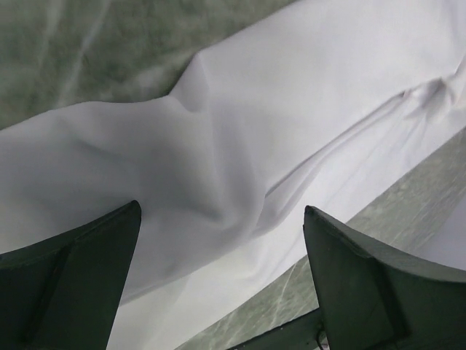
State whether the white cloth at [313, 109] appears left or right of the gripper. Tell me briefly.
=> Right, that's it.
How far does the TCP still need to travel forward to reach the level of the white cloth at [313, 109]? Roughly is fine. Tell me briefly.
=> 0.07 m forward.
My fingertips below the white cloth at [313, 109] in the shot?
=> Yes.
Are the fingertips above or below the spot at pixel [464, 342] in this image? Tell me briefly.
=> The fingertips appear above the spot at pixel [464, 342] in the image.
